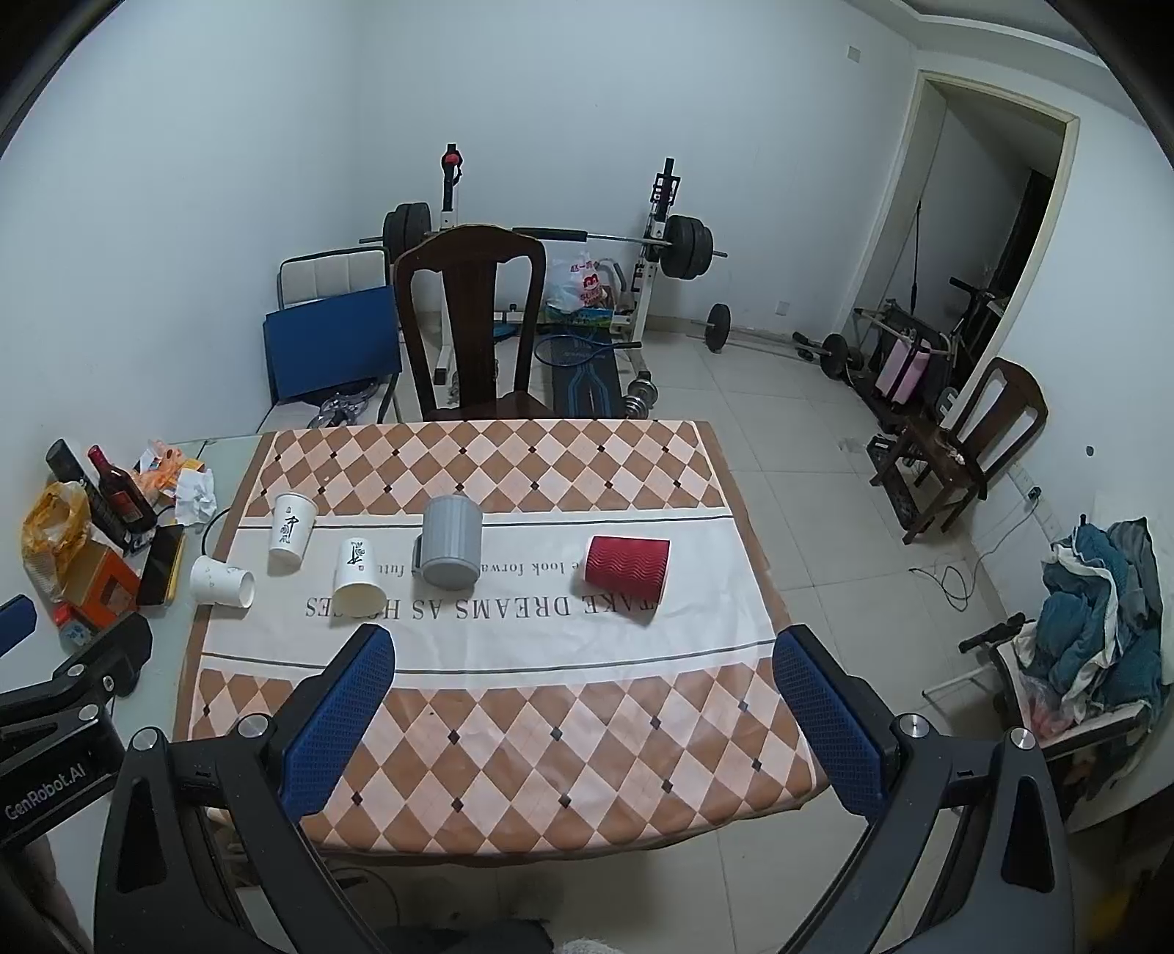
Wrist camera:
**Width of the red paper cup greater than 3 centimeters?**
yes

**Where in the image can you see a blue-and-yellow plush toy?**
There isn't a blue-and-yellow plush toy in this view.

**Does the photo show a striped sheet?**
no

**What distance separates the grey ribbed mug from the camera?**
55.9 centimeters

